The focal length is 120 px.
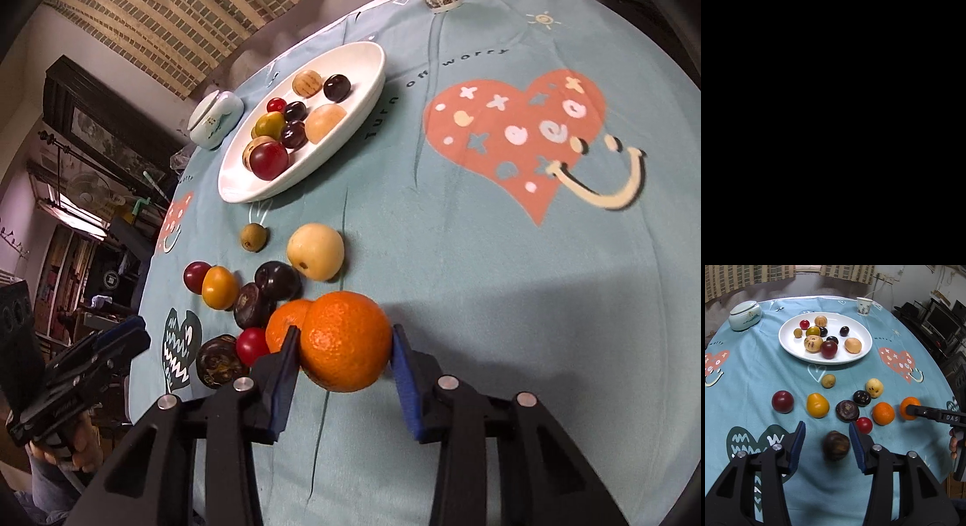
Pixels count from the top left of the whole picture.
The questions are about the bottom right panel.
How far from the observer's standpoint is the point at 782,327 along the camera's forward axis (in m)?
0.280

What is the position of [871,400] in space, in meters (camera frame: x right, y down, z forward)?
(0.076, 0.011, 0.252)

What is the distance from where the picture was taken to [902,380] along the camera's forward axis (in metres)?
0.302

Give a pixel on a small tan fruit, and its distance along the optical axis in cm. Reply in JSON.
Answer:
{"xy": [828, 381], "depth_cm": 23.2}

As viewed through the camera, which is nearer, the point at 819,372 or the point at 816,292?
the point at 819,372

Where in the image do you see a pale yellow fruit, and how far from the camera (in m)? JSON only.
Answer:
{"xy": [874, 388], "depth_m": 0.232}

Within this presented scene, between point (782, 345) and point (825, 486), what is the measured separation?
0.947 ft

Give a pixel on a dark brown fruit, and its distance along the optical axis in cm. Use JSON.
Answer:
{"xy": [836, 448], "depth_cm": 16.0}

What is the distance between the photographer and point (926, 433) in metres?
0.234

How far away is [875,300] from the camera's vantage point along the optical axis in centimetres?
94.4

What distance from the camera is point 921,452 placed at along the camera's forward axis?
0.207 metres

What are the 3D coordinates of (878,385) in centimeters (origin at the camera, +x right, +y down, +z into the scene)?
(8.5, -1.9, 23.4)

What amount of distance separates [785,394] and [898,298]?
1.531 metres

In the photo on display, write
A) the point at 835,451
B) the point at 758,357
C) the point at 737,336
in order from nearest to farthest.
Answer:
the point at 835,451
the point at 758,357
the point at 737,336

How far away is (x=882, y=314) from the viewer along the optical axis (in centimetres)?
50.9

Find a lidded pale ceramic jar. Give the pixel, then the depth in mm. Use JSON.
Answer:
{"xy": [745, 315], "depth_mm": 258}

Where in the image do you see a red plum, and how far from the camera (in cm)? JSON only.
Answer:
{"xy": [782, 401], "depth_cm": 18.5}

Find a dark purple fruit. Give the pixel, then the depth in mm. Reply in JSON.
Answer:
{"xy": [847, 410], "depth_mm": 211}

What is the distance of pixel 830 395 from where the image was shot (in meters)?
0.239

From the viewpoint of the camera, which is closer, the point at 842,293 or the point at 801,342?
the point at 801,342

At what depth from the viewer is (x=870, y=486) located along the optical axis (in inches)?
6.45

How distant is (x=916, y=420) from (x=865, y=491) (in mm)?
198

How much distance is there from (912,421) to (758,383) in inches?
13.88
